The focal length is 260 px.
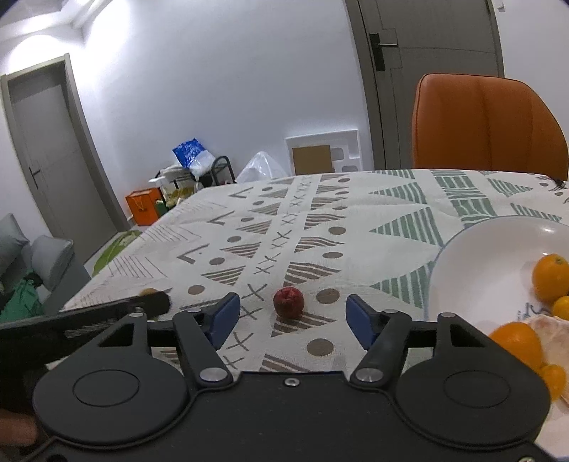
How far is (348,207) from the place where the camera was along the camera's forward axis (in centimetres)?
32.5

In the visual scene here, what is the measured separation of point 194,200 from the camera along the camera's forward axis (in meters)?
0.48

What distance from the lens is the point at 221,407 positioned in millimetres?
45

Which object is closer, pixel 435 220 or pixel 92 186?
pixel 435 220

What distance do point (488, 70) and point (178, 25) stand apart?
2054 mm

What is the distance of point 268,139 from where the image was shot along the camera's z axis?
1.69 m

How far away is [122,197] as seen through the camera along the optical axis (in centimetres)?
237.0

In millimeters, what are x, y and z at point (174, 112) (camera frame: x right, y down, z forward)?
(-909, -947, 1755)

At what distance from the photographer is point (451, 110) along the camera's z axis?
1.619ft

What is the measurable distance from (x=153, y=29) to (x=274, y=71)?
3.655 ft

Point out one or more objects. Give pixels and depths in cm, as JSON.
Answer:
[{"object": "small fruit", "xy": [288, 302], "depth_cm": 19.8}, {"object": "worktop", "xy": [356, 220], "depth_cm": 29.5}, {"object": "bowl", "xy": [473, 256], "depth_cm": 17.2}, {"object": "chair", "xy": [487, 124], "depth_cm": 49.9}]

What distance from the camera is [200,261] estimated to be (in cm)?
29.5

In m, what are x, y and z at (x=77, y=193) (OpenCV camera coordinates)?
(-2.097, -0.400, 1.938)

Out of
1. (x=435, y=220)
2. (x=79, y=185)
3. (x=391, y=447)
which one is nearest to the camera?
(x=391, y=447)

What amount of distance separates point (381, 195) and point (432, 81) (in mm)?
425

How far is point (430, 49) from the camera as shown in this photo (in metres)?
1.07

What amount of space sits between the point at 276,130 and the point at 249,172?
0.34m

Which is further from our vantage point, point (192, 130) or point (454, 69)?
point (192, 130)
